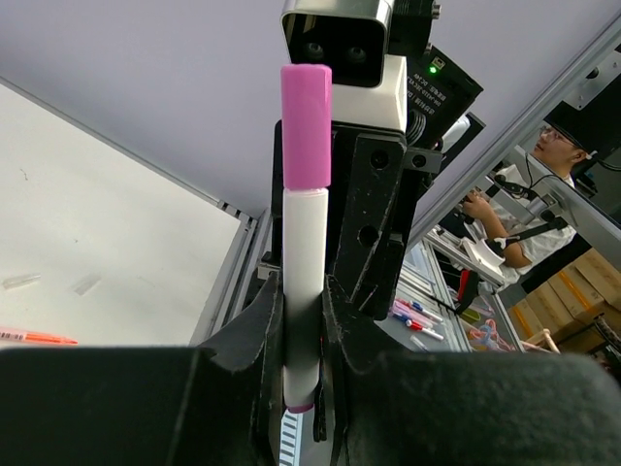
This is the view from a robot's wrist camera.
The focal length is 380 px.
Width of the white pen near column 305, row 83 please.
Something like 1.3 centimeters.
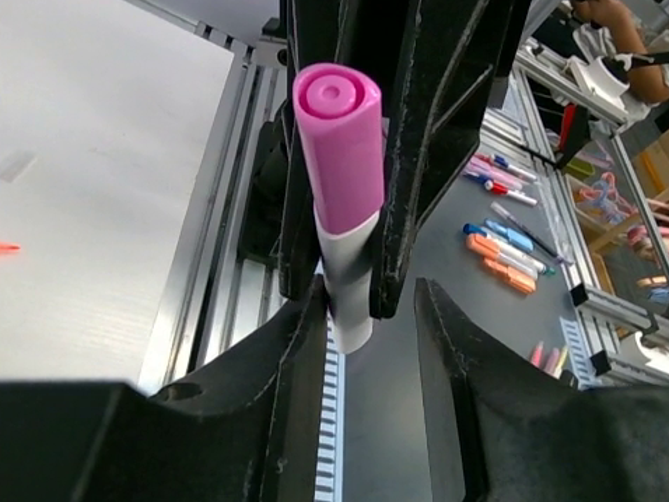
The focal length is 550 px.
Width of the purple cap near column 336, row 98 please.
Something like 1.1 centimeters.
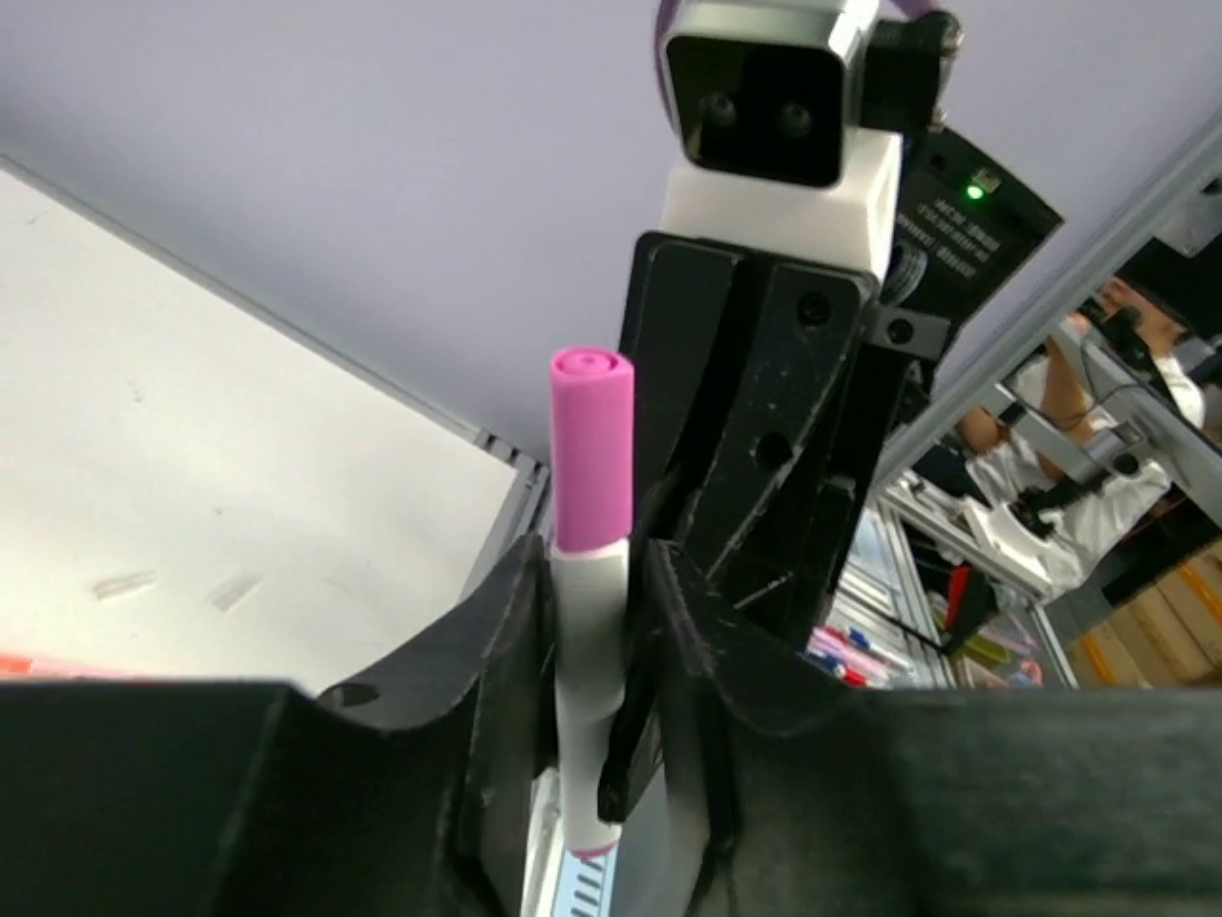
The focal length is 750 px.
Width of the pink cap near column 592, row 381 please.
Something like 1.2 centimeters.
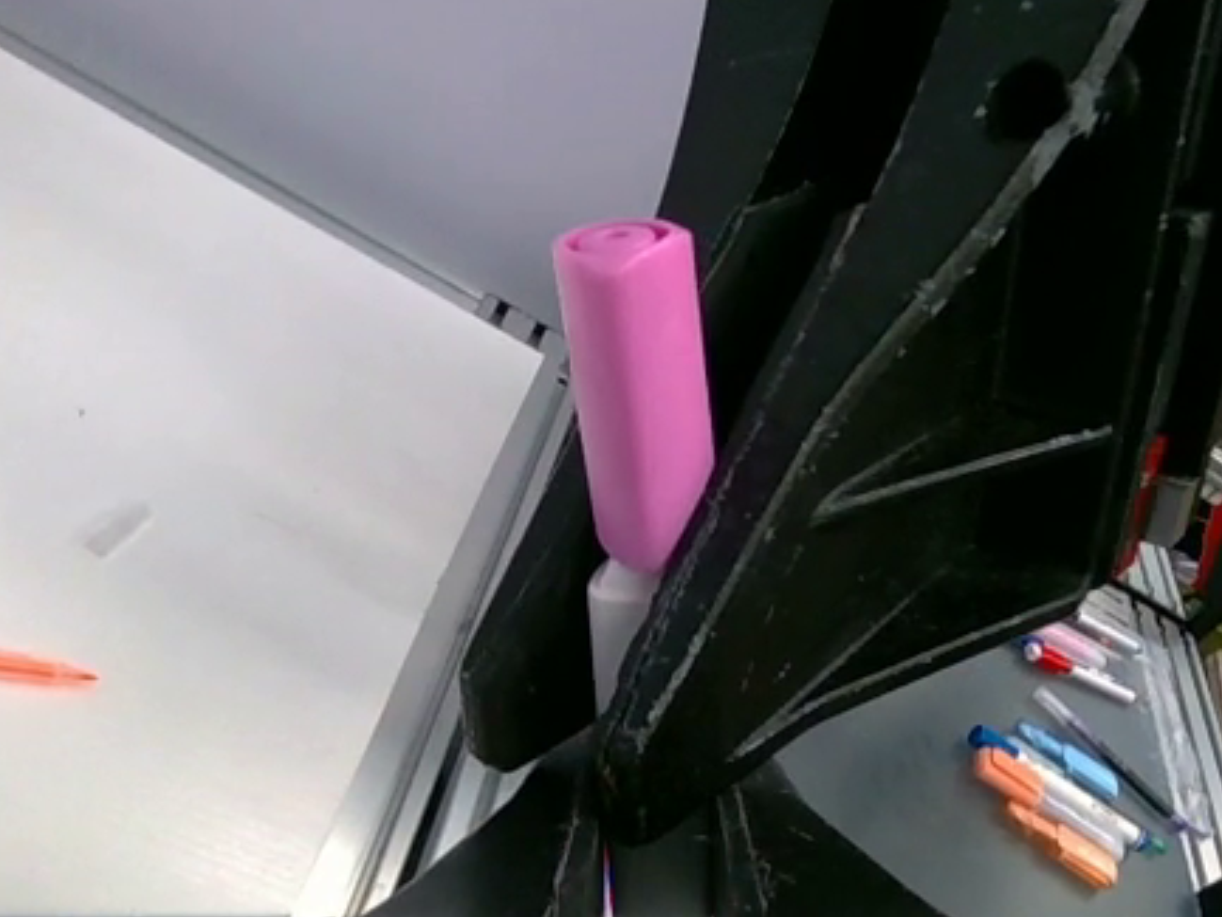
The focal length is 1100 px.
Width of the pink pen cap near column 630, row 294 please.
Something like 1.2 centimeters.
